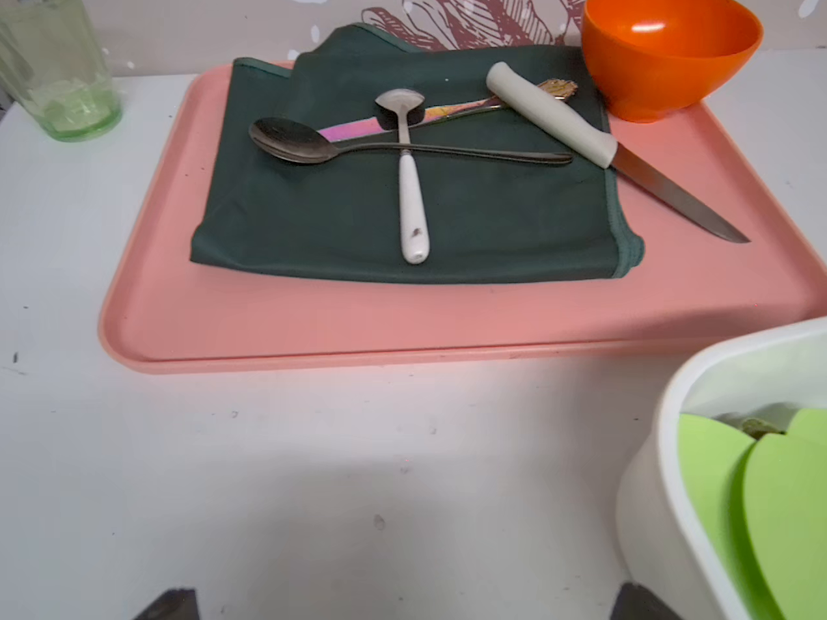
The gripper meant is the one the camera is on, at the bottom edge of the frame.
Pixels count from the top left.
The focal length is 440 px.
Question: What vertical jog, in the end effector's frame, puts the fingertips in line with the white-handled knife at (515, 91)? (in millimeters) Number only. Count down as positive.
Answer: -105

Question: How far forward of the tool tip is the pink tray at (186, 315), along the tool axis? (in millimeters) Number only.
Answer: 154

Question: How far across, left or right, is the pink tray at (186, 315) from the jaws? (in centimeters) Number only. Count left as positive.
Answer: 11.6

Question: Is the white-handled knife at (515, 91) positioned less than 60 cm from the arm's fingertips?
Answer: yes

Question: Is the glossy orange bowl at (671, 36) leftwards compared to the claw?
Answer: no

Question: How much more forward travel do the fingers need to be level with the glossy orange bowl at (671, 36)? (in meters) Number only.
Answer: 0.325

